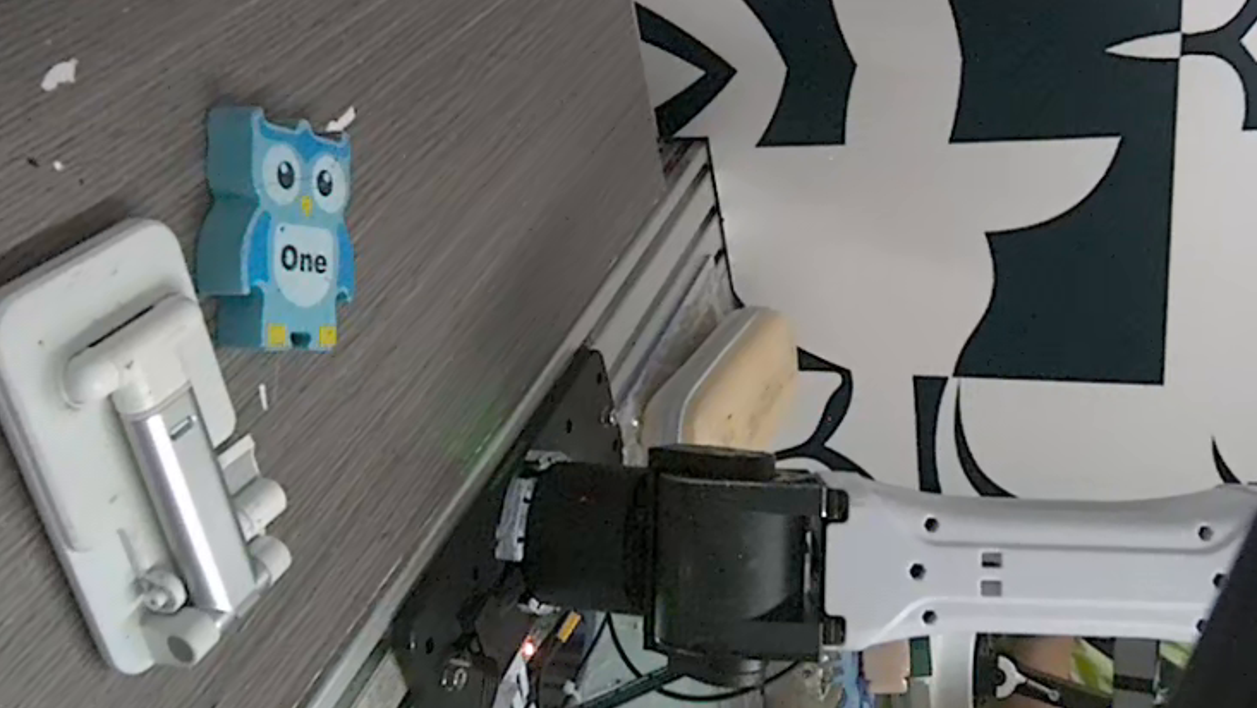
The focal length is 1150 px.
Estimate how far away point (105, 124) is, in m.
0.321
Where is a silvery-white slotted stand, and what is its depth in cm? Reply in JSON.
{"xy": [93, 347], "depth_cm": 29.9}
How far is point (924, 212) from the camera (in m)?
0.734
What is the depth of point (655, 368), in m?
0.682
